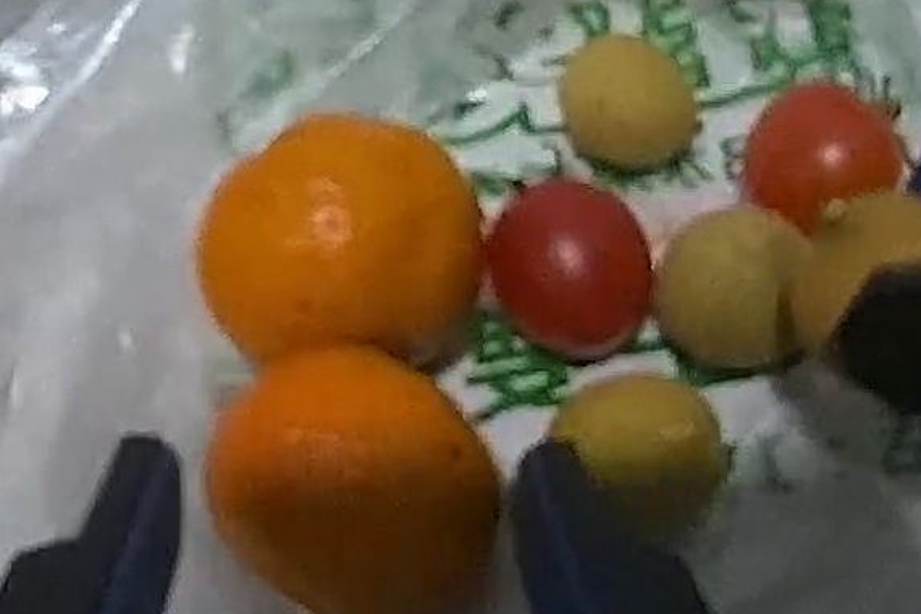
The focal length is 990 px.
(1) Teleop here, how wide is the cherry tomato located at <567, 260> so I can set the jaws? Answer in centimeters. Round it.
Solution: 3
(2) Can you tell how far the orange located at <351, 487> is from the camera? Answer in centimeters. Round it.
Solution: 12
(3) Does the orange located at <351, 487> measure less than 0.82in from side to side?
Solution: no
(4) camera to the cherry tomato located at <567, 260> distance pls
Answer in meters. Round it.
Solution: 0.15
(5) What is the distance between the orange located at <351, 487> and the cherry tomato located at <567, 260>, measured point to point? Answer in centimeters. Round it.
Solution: 5
